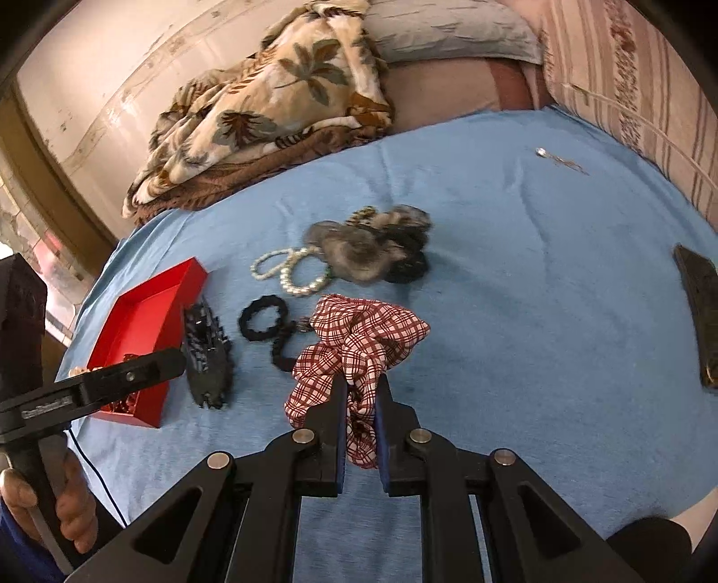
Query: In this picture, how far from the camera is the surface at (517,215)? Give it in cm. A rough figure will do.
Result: 24
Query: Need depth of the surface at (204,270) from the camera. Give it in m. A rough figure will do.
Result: 0.36
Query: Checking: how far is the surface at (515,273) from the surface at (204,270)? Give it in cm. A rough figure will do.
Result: 39
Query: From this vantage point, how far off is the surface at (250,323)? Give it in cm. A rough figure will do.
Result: 27
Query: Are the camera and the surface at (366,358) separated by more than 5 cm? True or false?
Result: true
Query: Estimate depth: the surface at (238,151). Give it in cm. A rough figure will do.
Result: 48
